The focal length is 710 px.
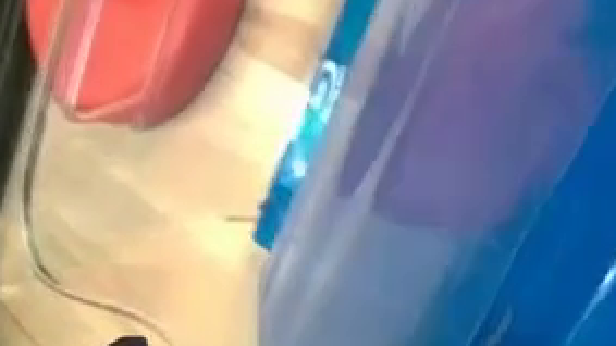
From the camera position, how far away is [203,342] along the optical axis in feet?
1.046

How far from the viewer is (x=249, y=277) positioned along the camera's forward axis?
303 mm

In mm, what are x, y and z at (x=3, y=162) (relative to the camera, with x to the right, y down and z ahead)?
(-196, -7, 440)

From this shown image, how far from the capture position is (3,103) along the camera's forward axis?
1.401 ft

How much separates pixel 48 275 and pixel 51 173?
0.061 metres

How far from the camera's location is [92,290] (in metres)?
0.375

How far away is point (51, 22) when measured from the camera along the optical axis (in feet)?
1.187

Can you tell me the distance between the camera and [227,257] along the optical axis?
312mm

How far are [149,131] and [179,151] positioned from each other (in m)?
0.026

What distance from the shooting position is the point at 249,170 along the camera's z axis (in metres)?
0.307

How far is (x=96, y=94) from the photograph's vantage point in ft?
1.108

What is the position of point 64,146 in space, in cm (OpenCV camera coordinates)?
(-14.0, -1.5, 39.8)

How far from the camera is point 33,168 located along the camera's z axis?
0.419 m

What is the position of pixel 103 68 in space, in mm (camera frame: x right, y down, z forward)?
(-98, -49, 335)

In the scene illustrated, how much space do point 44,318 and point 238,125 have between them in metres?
0.190
